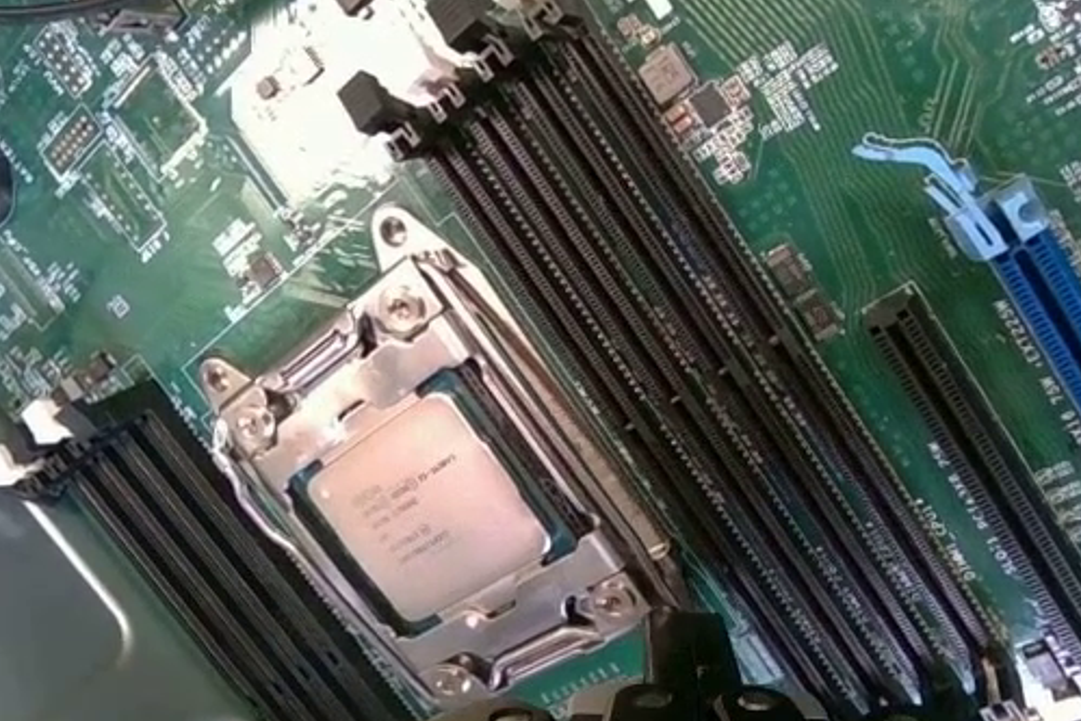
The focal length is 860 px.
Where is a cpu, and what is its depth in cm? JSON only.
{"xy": [445, 516], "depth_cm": 16.9}
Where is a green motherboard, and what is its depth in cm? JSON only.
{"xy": [835, 161], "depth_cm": 13.5}
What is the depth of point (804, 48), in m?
0.130
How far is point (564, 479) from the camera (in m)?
0.162
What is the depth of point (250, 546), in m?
0.193
